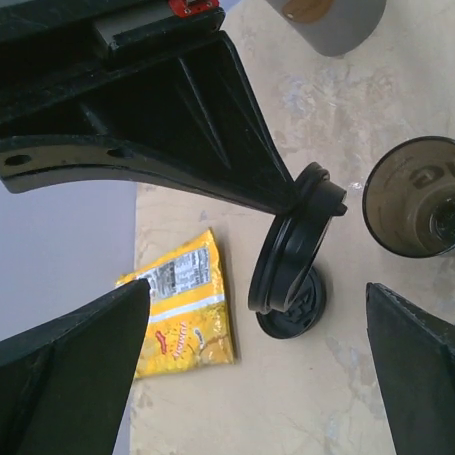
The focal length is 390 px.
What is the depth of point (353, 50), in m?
0.456
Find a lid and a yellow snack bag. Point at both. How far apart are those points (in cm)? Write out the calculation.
Lid: pixel (297, 231), depth ~ 18.7 cm
Yellow snack bag: pixel (188, 336), depth ~ 50.2 cm
Offset in the image plane ~ 18.6 cm
Depth offset = 50.2 - 18.7 = 31.5 cm
Total distance = sqrt(offset in the image plane**2 + depth offset**2) = sqrt(18.6**2 + 31.5**2) = 36.6 cm
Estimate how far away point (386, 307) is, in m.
0.124
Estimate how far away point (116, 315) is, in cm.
11.6
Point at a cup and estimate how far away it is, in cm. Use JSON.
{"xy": [428, 208], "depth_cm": 35.5}
